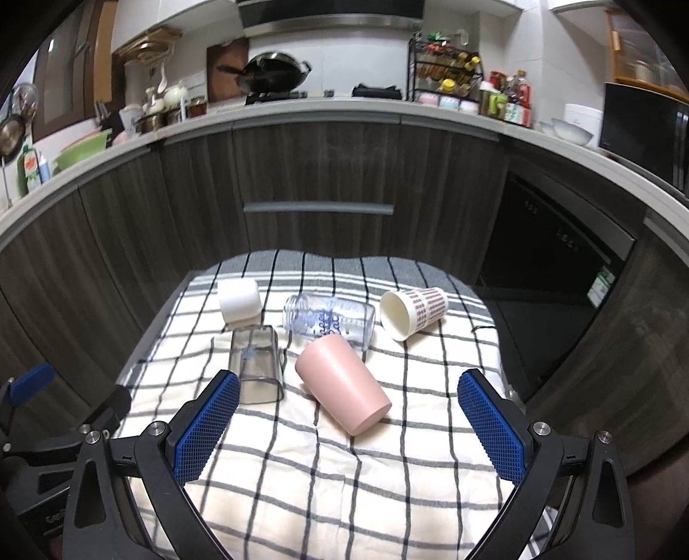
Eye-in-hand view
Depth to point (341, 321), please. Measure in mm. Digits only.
344
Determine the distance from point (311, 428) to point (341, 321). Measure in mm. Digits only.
142
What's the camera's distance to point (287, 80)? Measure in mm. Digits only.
821
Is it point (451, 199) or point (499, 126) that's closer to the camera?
point (499, 126)
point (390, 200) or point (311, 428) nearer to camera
point (311, 428)
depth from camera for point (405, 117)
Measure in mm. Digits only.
720
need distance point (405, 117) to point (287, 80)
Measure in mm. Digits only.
554
